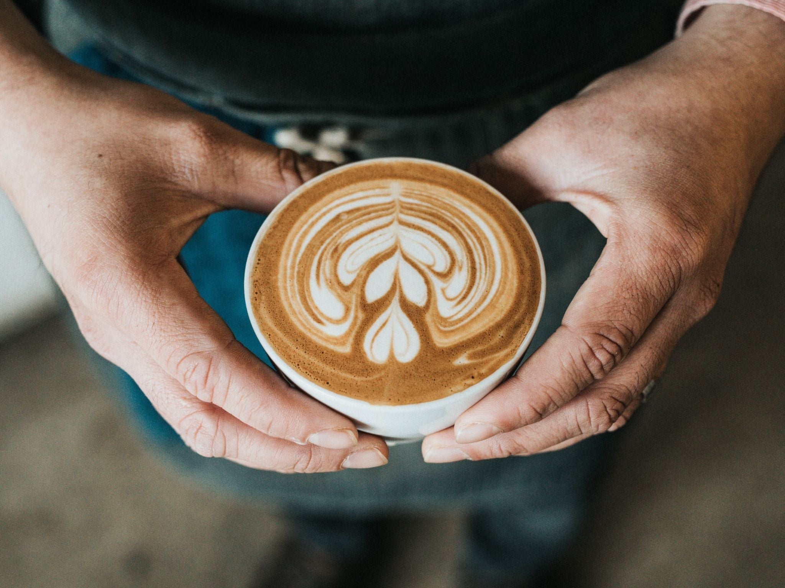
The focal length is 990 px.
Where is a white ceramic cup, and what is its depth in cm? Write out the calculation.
Pixel: (396, 414)
Opposite edges: (266, 219), (457, 416)
Apparent size = √((457 - 266)² + (416 - 219)²) = 274 px
Actual size ≈ 8.8 cm
Distance from the camera = focal length · actual size / apparent size = 990 · 8.8 / 274 = 31.8 cm
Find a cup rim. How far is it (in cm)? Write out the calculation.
Pixel: (358, 401)
Opposite edges: (246, 260), (537, 324)
Apparent size = √((537 - 246)² + (324 - 260)²) = 298 px
Actual size ≈ 9.6 cm
Distance from the camera = focal length · actual size / apparent size = 990 · 9.6 / 298 = 31.9 cm
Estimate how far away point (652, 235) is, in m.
0.333
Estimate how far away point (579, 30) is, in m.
0.392
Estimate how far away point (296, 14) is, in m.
0.387
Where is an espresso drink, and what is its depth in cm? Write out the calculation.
Pixel: (396, 281)
Opposite edges: (250, 284), (540, 281)
Apparent size = √((540 - 250)² + (284 - 281)²) = 290 px
Actual size ≈ 9.8 cm
Distance from the camera = focal length · actual size / apparent size = 990 · 9.8 / 290 = 33.5 cm
